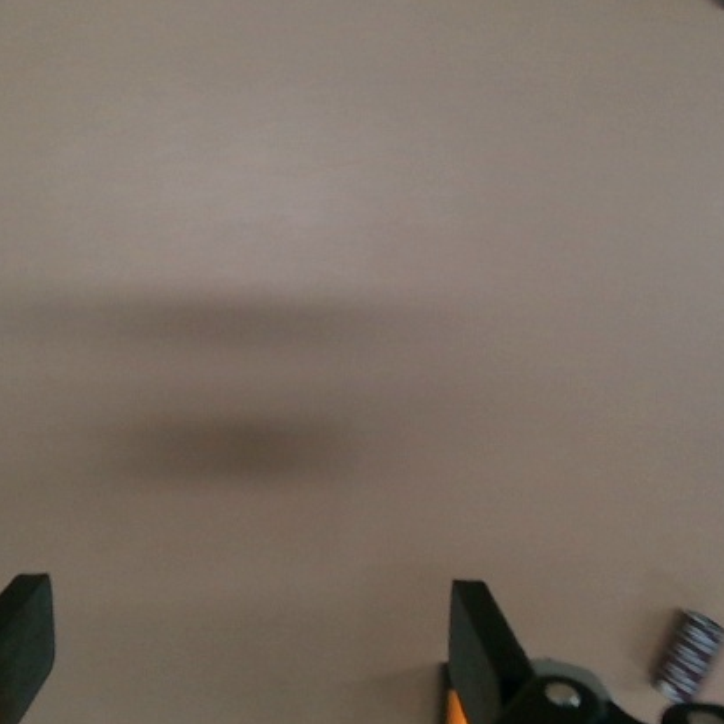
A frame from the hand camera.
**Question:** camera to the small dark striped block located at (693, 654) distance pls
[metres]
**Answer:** 0.483 m.

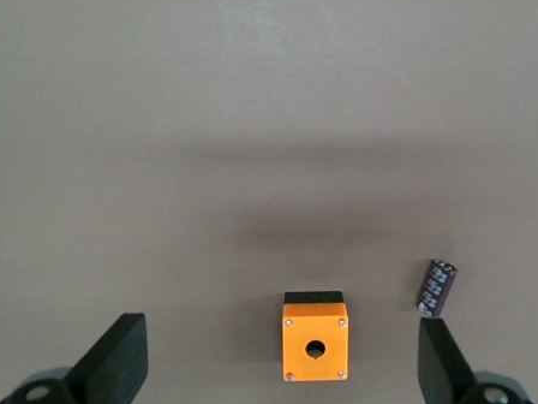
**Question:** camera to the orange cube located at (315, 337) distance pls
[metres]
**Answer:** 0.510 m.

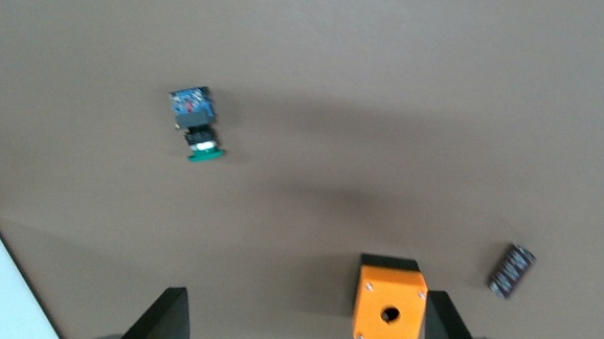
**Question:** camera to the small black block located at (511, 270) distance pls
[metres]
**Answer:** 0.479 m.

